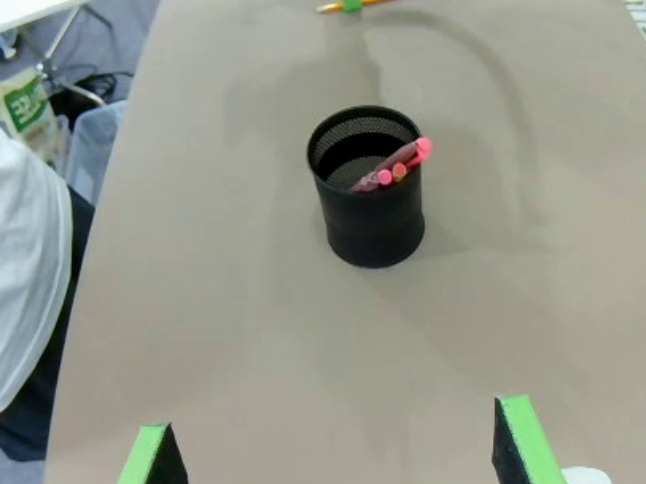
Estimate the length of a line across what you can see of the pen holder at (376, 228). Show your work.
Physical size ≈ 12.3 cm
Opposite edges: (361, 107), (370, 266)
Apparent size = √((370 − 361)² + (266 − 107)²) = 159 px
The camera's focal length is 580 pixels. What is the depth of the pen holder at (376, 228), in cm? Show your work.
Distance = focal length × physical size / apparent size = 580 × 12.3 / 159 = 44.9 cm
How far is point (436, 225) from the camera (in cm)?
47.4
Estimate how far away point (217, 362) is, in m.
0.442
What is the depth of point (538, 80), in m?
0.541
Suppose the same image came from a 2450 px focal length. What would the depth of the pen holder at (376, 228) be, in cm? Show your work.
Distance = focal length × physical size / apparent size = 2450 × 12.3 / 159 = 189.5 cm
